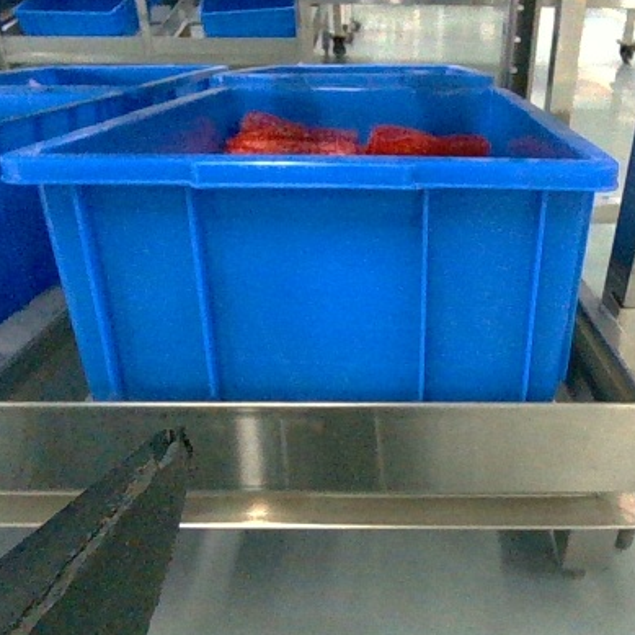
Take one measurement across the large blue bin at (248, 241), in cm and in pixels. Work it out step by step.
Real size ≈ 31.6 cm
Edge pixels: (53, 241), (585, 241)
Size in pixels = 585 − 53 = 532 px
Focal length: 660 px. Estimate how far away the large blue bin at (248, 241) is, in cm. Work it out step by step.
Distance = focal length × real size ÷ size in pixels = 660 × 31.6 ÷ 532 = 39.2 cm
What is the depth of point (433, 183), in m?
0.355
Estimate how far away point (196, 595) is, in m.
0.706
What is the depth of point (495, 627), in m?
0.673
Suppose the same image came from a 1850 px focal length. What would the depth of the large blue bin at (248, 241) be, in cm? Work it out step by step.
Distance = focal length × real size ÷ size in pixels = 1850 × 31.6 ÷ 532 = 109.9 cm
